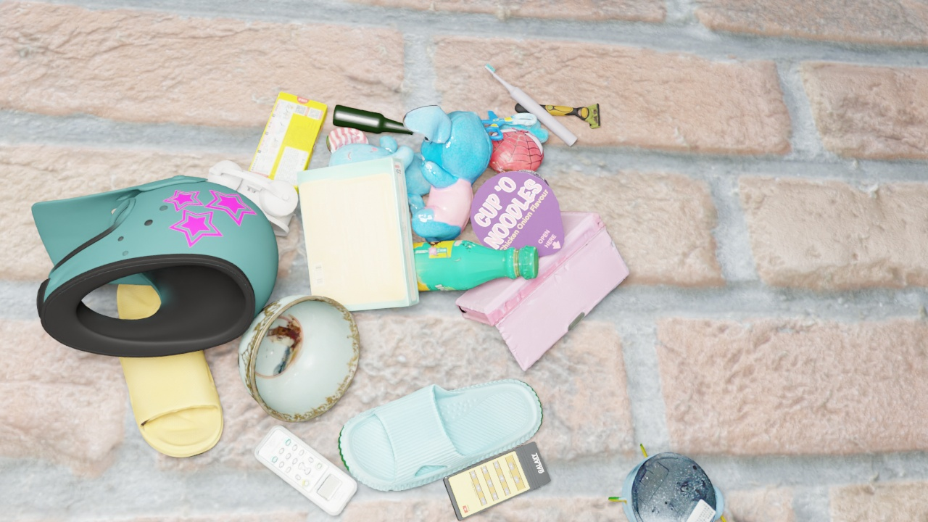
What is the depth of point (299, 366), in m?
0.794
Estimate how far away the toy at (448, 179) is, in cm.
91.4
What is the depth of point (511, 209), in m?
0.888
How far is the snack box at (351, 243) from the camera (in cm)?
88.1
